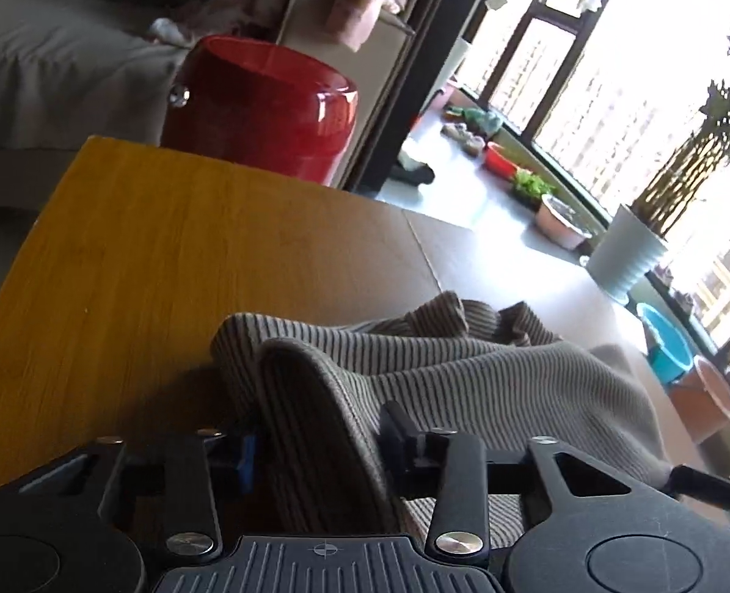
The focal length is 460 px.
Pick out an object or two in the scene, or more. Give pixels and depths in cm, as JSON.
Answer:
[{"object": "garment", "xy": [445, 380], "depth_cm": 18.5}]

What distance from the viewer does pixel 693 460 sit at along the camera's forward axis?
32.4cm

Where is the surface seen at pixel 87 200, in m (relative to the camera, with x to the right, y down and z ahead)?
(-0.167, -0.059, 0.237)

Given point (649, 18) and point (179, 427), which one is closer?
point (179, 427)

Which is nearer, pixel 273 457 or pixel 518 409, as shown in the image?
pixel 273 457

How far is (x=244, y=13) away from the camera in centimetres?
74.1

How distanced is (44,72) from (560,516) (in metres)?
0.918

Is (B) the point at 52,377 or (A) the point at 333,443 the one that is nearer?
(A) the point at 333,443

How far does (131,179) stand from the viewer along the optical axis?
269mm

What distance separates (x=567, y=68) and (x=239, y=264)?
3.144 m

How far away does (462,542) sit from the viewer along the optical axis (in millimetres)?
63

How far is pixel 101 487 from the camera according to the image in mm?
67

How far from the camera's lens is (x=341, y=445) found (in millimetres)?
127

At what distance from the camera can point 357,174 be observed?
1.221 meters

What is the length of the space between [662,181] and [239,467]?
2187 millimetres

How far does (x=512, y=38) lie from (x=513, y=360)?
3.747 m

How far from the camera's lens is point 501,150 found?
112.97 inches

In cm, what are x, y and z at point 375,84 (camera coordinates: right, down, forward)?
(2.7, -41.3, 82.8)
